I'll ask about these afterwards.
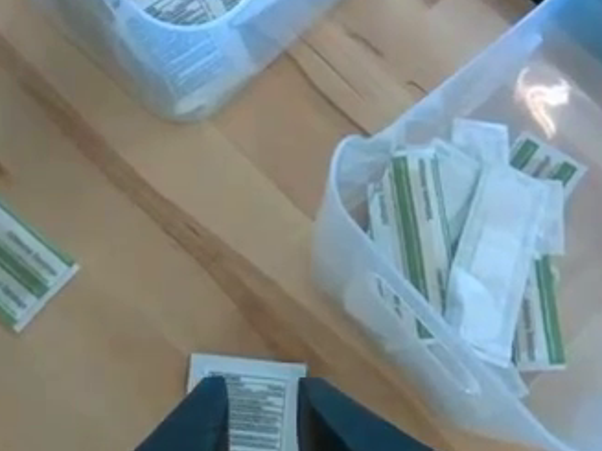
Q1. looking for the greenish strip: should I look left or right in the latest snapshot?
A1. Left.

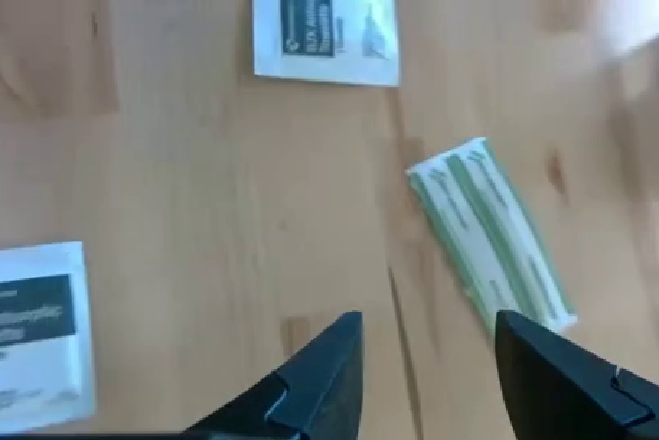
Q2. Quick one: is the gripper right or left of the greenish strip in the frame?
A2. Left.

